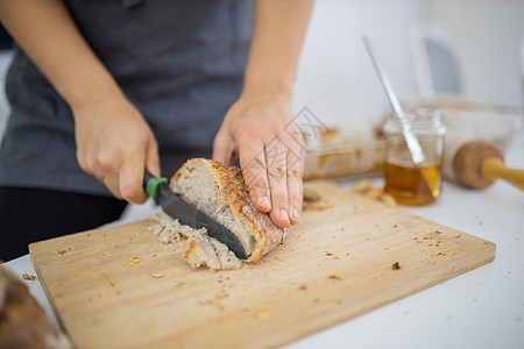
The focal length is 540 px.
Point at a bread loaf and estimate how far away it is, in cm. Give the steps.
Pixel: (225, 211)
Edges: (185, 163), (261, 256)
Apparent span = √((261 - 185)² + (256 - 163)²) = 120 px
Actual span ≈ 12.2 cm
Distance = focal length × actual span / apparent span = 540 × 12.2 / 120 = 54.9 cm
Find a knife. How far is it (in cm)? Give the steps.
Pixel: (189, 213)
Edges: (143, 180), (246, 256)
Apparent span = √((246 - 143)² + (256 - 180)²) = 128 px
Actual span ≈ 13.9 cm
Distance = focal length × actual span / apparent span = 540 × 13.9 / 128 = 58.6 cm
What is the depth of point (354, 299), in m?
0.454
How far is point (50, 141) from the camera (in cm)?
70.9
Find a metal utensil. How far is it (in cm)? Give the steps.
Pixel: (396, 108)
Edges: (363, 36), (420, 162)
Apparent span = √((420 - 363)² + (162 - 36)²) = 138 px
Actual span ≈ 16.8 cm
Distance = focal length × actual span / apparent span = 540 × 16.8 / 138 = 65.7 cm
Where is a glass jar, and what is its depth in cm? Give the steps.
Pixel: (402, 161)
Edges: (410, 204), (420, 108)
Apparent span = √((420 - 410)² + (204 - 108)²) = 97 px
Actual span ≈ 12.1 cm
Distance = focal length × actual span / apparent span = 540 × 12.1 / 97 = 67.4 cm
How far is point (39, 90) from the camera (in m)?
0.723
